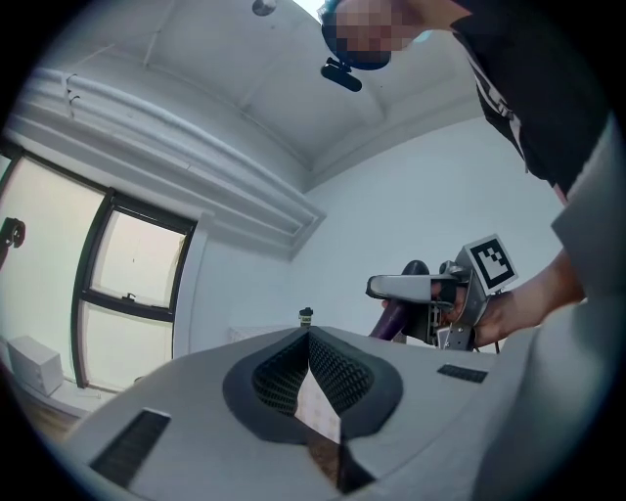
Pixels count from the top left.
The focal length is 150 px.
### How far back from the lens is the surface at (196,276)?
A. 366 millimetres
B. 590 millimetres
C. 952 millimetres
C

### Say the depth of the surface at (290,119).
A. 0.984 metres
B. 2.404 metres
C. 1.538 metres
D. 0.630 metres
C

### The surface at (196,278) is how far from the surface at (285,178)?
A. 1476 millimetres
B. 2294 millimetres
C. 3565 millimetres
A

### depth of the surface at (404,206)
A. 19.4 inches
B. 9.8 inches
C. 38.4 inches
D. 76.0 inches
C

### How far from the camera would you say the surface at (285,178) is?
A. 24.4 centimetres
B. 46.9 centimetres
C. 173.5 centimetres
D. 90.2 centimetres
C

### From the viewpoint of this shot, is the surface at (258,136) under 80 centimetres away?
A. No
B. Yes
A

